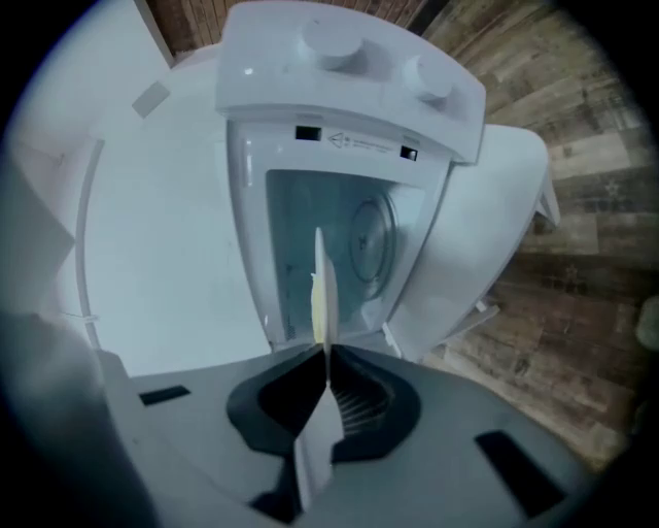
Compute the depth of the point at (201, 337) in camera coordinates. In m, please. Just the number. 0.541
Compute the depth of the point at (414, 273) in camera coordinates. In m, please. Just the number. 0.235
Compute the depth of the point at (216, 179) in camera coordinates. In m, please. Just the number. 0.526
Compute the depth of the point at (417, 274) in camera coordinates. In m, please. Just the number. 0.228
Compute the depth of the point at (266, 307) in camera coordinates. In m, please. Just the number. 0.219
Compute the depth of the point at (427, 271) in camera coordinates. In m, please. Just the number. 0.208
